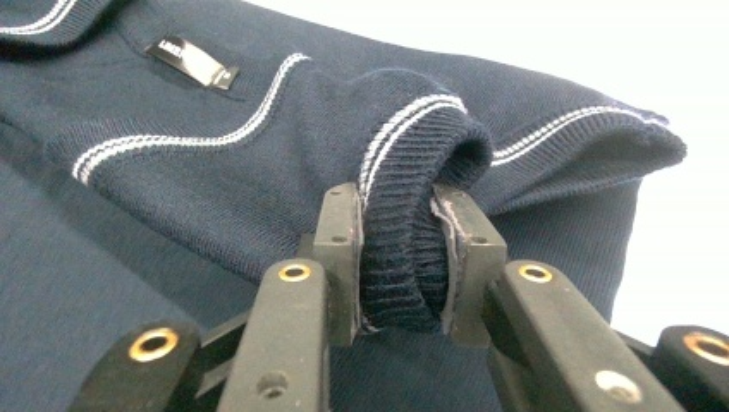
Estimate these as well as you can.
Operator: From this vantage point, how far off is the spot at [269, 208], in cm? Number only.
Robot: 15.5
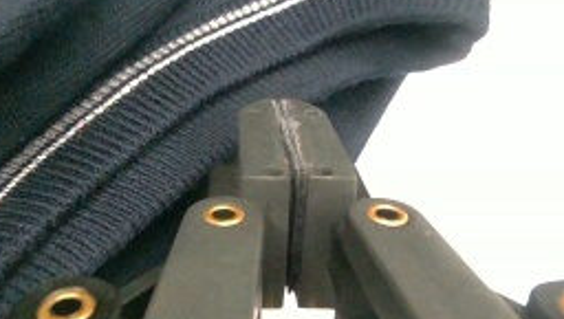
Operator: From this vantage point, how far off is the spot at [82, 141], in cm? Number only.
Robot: 10.4
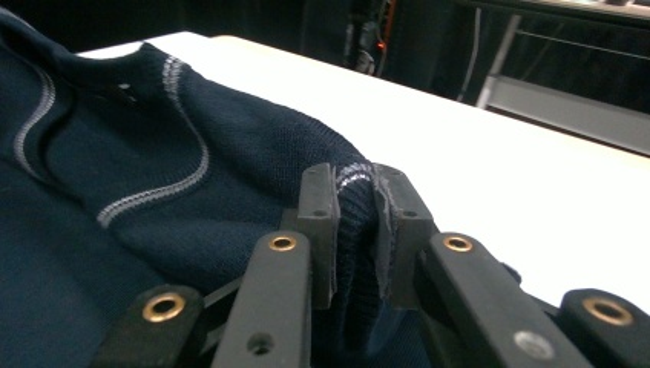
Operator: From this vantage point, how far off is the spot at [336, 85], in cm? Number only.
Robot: 47.8
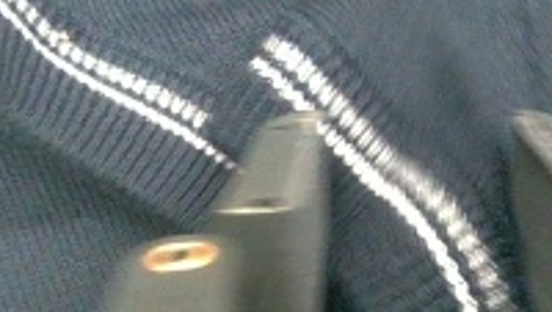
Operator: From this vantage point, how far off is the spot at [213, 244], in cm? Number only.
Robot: 7.7
